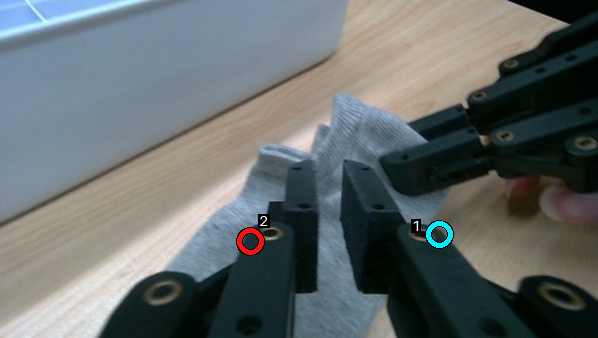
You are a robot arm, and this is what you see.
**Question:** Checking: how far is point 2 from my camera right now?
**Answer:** 0.07 meters

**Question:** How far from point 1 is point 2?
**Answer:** 0.04 meters

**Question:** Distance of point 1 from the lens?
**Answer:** 0.07 meters

